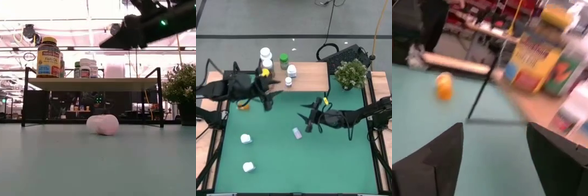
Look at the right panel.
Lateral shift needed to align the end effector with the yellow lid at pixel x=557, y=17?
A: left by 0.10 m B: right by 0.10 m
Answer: B
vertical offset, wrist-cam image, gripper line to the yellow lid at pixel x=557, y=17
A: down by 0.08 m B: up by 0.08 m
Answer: B
